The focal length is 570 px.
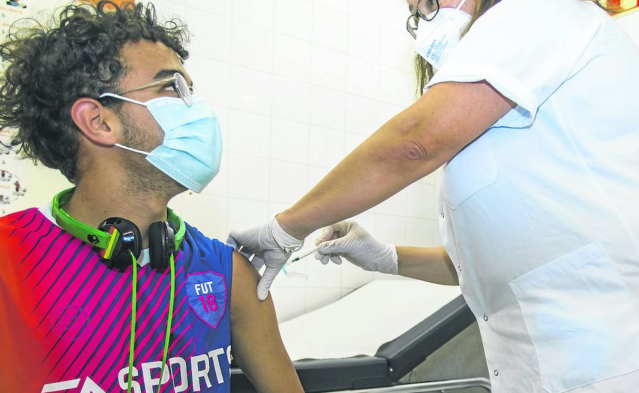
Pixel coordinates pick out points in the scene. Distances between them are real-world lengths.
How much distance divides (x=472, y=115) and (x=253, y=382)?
30.5 inches

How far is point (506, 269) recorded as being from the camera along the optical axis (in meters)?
0.99

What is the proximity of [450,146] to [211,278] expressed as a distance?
0.58 metres

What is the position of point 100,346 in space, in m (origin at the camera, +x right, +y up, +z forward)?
(-0.39, -0.27, 1.03)

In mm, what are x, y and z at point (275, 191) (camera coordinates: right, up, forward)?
(-200, 22, 2638)

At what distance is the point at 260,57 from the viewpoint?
8.59ft

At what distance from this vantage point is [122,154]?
1.18m

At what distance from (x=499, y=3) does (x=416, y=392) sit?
4.21 feet

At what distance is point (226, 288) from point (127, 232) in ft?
0.94

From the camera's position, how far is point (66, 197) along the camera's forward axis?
1187 millimetres

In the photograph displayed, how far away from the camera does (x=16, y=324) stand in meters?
0.96

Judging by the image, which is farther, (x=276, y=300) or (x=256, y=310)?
(x=276, y=300)

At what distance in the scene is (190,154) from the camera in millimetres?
1193

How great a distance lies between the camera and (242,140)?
254cm

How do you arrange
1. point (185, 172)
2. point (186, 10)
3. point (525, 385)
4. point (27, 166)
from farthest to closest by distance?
point (186, 10), point (27, 166), point (185, 172), point (525, 385)

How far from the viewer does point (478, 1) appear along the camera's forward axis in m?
1.22

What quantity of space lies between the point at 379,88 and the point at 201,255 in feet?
6.74

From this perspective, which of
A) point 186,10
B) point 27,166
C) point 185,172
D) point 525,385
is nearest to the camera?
point 525,385

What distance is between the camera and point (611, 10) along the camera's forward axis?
118 cm

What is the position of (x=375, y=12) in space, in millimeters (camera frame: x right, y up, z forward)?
(298, 980, 3074)

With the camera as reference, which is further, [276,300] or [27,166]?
[276,300]

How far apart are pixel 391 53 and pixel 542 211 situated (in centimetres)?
234

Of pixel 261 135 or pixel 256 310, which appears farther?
pixel 261 135
